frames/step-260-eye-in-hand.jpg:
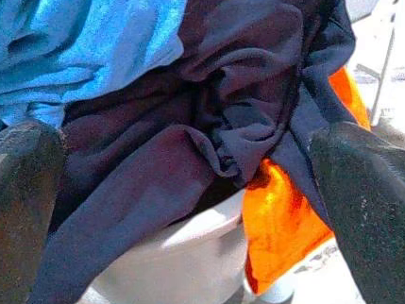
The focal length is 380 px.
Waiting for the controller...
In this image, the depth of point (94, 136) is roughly two hundred twenty millimetres.
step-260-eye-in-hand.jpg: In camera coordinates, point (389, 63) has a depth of six hundred eighty-six millimetres.
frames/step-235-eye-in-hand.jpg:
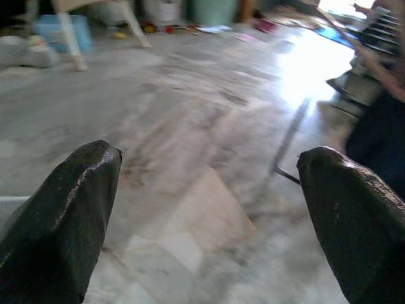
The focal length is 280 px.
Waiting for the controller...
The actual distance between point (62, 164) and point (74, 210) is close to nineteen millimetres.
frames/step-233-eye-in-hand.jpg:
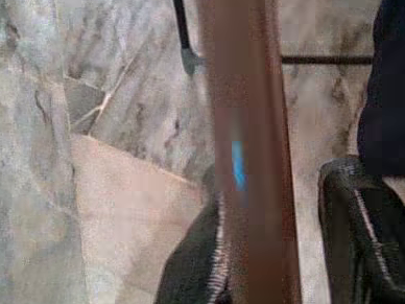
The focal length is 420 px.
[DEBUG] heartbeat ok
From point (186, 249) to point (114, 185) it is seven hundred fifty-two millimetres.
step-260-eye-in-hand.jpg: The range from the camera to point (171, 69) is two hundred sixteen millimetres.
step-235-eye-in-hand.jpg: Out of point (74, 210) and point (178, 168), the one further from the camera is point (178, 168).
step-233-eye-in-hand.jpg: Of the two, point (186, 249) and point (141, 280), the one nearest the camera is point (186, 249).
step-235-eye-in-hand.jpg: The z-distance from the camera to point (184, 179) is one thousand sixty-four millimetres.
